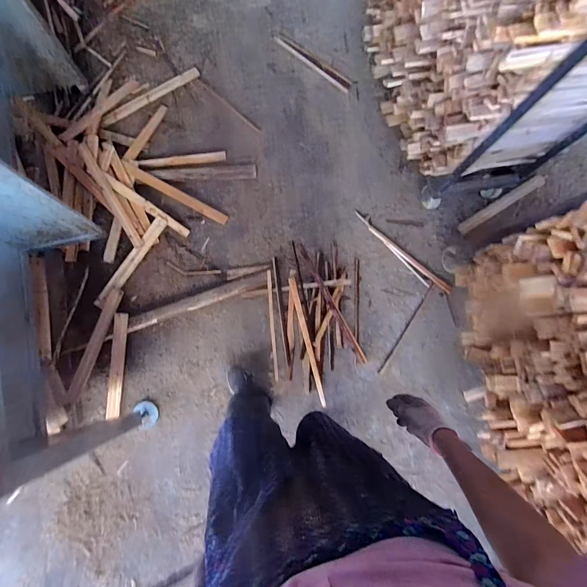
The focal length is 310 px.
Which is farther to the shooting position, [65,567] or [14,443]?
[65,567]

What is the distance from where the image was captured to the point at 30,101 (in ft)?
4.712

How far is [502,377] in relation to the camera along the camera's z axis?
1.067 m

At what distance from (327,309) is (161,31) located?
1687mm

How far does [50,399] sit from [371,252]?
1.527 metres

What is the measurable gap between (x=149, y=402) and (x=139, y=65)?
167.2 cm

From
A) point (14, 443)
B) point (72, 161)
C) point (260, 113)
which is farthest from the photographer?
point (260, 113)

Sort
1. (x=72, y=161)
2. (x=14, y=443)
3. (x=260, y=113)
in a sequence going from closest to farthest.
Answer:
(x=14, y=443)
(x=72, y=161)
(x=260, y=113)

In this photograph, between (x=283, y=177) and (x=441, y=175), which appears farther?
(x=283, y=177)

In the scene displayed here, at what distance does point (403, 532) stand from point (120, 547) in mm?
1550

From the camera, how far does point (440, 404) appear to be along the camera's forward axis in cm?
136.3

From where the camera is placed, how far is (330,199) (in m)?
1.570

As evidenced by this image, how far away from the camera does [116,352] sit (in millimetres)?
1321

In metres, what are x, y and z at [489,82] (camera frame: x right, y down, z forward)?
(0.579, -0.626, 0.986)

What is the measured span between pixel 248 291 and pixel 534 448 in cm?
114.9

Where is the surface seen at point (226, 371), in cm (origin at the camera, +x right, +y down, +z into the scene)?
(-29.8, 34.7, 134.7)

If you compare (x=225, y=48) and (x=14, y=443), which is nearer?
(x=14, y=443)

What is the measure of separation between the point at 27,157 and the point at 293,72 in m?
1.405

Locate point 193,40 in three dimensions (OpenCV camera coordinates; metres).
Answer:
(-0.529, -1.317, 1.662)

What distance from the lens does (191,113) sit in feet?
5.273

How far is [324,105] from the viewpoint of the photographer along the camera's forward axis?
165.6cm

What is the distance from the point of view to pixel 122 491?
1.282 metres

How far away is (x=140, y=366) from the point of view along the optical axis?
135.9 cm
